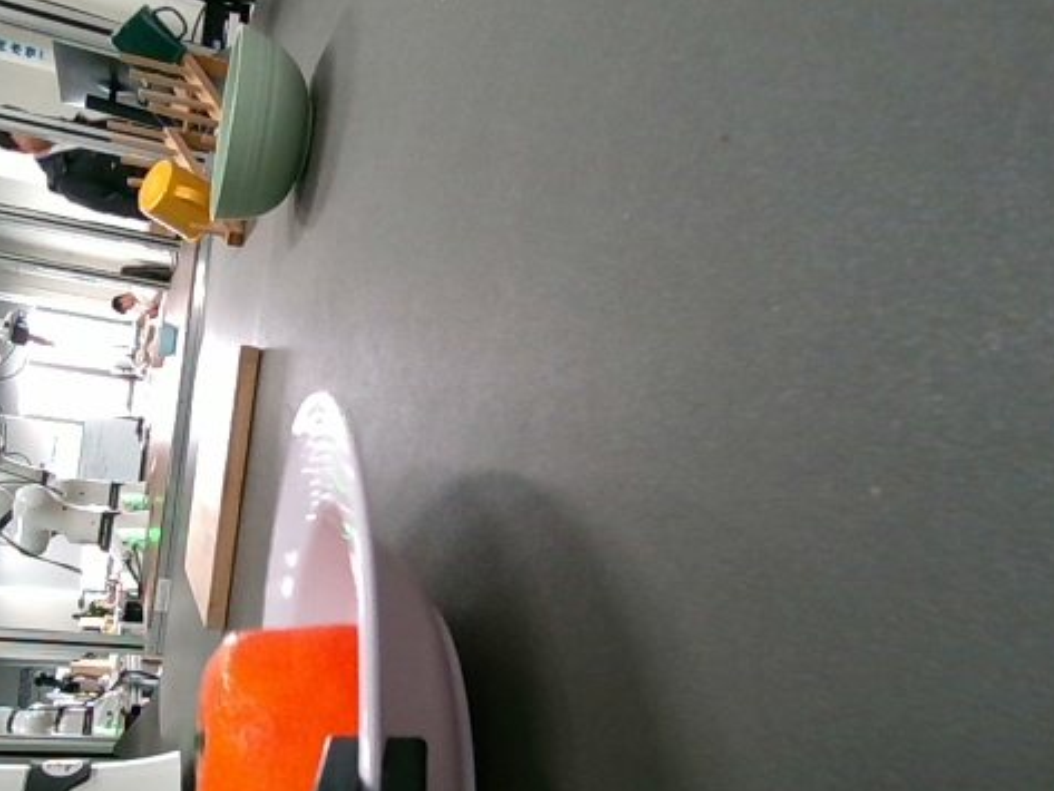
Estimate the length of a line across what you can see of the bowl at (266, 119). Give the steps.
Actual size ≈ 11.2 cm
Edge pixels: (252, 217), (276, 45)
Size in pixels = sqrt((276 - 252)^2 + (217 - 45)^2) = 174 px
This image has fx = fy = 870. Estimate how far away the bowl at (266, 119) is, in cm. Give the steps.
Depth = focal length * actual size / size in pixels = 870 * 11.2 / 174 = 56.0 cm
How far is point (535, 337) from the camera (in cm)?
21.7
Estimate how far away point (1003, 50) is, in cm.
10.4
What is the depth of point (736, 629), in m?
0.136
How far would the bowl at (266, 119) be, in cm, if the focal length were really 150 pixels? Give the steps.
Depth = focal length * actual size / size in pixels = 150 * 11.2 / 174 = 9.7 cm
